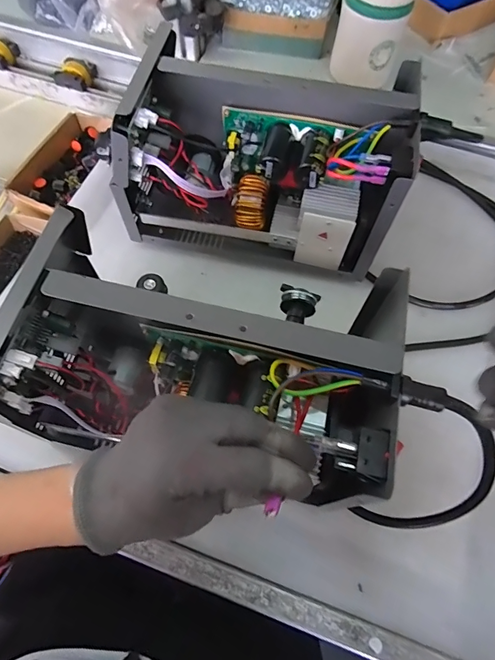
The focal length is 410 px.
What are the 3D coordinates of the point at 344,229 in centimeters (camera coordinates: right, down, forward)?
(9.9, -10.2, 41.1)

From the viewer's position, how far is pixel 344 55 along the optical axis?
1.969ft

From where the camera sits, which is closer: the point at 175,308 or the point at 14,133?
the point at 175,308

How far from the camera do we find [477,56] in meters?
0.685

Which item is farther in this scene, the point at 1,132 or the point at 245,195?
the point at 1,132

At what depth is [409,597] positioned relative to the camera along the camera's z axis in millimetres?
349

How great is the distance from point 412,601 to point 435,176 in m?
0.493

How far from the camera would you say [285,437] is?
225 mm

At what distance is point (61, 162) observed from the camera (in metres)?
0.628

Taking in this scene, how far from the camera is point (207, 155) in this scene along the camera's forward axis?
46.1 centimetres

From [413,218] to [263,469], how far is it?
0.440 metres

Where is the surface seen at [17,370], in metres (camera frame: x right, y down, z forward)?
(-0.143, 0.025, 0.252)

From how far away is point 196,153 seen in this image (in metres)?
0.458

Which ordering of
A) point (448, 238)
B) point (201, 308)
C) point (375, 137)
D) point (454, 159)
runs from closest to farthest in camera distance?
point (201, 308) < point (375, 137) < point (448, 238) < point (454, 159)

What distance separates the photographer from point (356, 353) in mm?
251

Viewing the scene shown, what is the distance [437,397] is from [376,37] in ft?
1.814

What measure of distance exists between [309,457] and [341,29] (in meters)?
0.624

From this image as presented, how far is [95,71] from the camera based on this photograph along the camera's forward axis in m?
0.697

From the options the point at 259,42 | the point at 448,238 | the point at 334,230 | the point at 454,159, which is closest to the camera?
the point at 334,230

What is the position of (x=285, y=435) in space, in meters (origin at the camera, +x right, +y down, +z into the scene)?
(0.021, 0.058, 0.225)

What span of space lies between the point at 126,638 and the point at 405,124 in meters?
0.517

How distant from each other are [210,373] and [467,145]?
1.837 feet

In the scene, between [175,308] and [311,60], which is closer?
[175,308]
